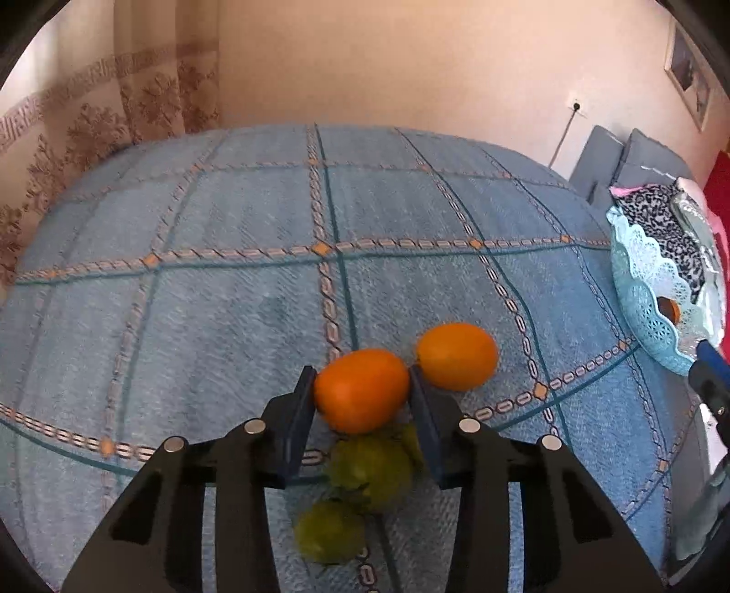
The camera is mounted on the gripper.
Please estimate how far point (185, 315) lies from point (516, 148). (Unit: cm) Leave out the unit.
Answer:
138.3
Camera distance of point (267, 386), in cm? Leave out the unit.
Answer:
12.8
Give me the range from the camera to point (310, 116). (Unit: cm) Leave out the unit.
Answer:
84.4
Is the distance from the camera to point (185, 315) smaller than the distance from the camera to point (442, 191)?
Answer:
yes
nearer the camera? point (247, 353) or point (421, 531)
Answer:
point (421, 531)
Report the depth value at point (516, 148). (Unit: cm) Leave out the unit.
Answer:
100.7
